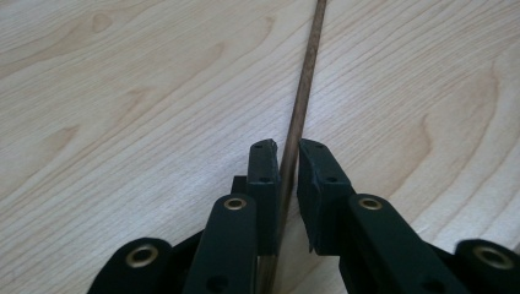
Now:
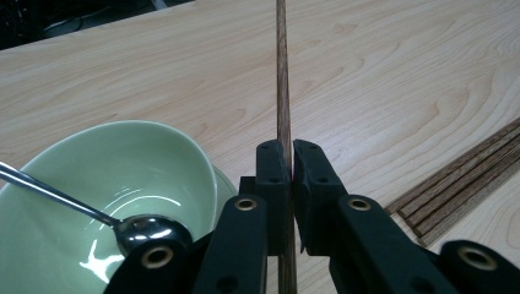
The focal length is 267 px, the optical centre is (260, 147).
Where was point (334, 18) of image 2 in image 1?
out of view
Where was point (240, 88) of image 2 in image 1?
out of view
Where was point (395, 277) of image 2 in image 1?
on the gripper
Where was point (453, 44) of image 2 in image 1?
out of view
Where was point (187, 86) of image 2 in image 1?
out of view
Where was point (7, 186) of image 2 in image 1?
out of view
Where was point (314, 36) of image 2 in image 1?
out of view
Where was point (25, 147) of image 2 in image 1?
out of view
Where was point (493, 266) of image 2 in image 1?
on the gripper
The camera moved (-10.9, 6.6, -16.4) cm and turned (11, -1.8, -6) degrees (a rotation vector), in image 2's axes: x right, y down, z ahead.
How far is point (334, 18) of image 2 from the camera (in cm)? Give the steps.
Match in image 1: out of view, so can't triangulate
Depth by eye ≈ 37.9 cm
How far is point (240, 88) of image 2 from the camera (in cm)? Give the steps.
Match in image 1: out of view, so can't triangulate
Depth by eye ≈ 29.4 cm
